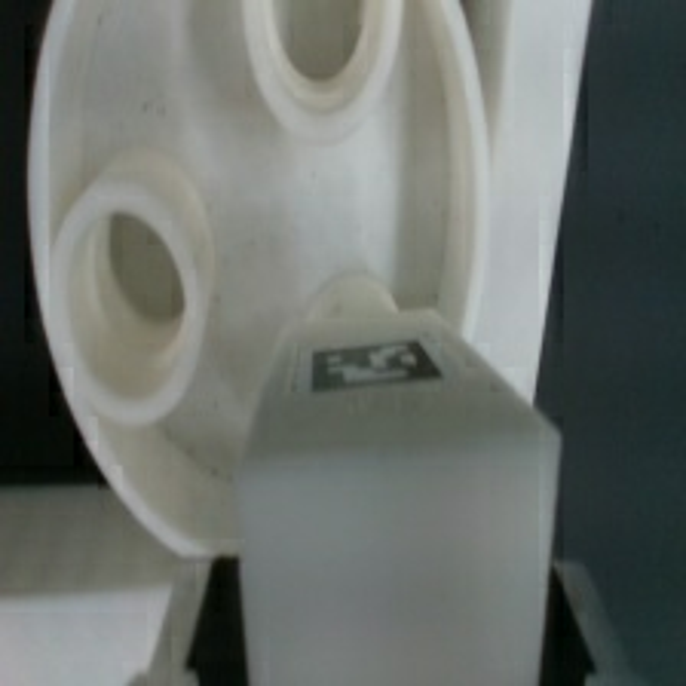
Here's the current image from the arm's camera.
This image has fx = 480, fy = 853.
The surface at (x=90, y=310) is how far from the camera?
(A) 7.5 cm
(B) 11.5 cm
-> B
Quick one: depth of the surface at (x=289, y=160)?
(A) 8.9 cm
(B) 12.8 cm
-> B
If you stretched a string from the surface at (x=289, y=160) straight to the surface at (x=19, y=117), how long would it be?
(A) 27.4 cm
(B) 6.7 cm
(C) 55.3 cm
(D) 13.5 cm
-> B
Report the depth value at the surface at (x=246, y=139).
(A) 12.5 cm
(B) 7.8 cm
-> A
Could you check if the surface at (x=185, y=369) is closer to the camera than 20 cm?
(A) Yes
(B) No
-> A
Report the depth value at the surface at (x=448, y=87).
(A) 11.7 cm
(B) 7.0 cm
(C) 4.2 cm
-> A
